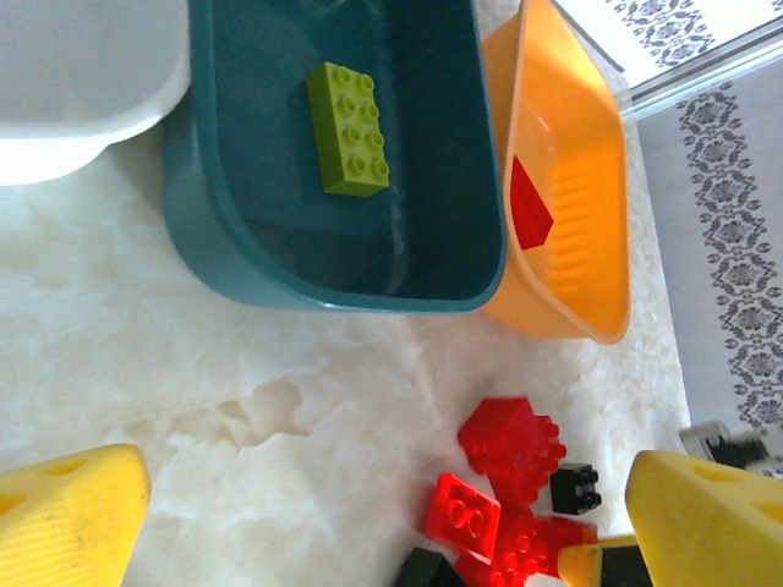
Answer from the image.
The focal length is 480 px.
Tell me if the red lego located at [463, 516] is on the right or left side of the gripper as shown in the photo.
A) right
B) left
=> A
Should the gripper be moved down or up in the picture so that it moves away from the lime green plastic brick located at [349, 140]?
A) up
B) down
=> B
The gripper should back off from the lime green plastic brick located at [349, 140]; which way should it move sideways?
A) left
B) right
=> B
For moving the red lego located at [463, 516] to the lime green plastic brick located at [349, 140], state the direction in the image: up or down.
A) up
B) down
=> A
